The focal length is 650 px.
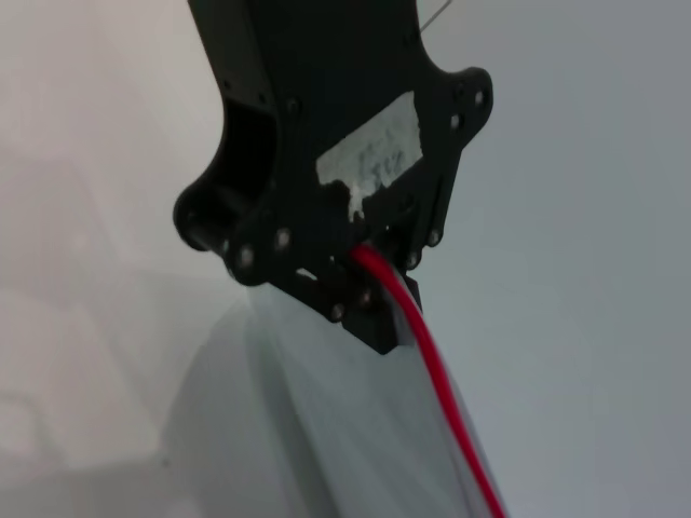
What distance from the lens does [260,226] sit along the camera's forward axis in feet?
0.392

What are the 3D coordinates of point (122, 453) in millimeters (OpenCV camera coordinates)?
(-108, 91, 310)

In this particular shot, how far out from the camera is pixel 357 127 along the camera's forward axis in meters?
0.122

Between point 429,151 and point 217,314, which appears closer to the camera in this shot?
point 429,151

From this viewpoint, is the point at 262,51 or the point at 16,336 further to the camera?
the point at 16,336

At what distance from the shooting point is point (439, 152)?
13.8 cm

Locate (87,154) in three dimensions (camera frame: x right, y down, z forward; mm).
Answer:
(-134, -54, 334)

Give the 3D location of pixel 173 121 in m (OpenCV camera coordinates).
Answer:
(-0.098, -0.076, 0.358)

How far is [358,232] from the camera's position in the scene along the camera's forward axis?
135mm

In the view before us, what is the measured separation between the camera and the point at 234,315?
0.347m

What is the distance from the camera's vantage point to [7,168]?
31.6cm

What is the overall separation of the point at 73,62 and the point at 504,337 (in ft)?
0.928

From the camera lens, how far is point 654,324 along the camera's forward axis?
346 millimetres

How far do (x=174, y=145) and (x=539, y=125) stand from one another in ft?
0.721

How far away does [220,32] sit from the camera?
0.359ft

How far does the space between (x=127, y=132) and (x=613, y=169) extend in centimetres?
26.9

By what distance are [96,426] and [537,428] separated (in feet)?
0.765

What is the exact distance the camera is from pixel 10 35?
1.086 feet

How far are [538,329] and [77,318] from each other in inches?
9.79

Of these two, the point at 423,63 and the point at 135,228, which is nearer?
the point at 423,63

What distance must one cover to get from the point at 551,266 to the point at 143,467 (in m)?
0.246
